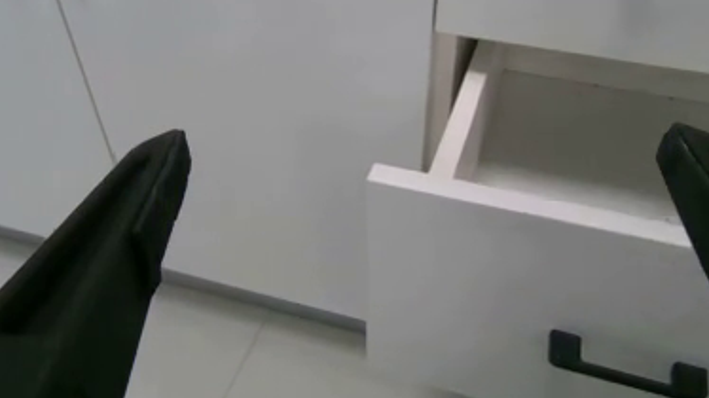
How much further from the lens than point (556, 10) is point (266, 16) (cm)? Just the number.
8.4
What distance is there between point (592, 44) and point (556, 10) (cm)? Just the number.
4.1
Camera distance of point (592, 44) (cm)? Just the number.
48.3
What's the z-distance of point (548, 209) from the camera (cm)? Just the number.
36.7
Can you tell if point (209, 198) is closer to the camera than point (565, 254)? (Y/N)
N
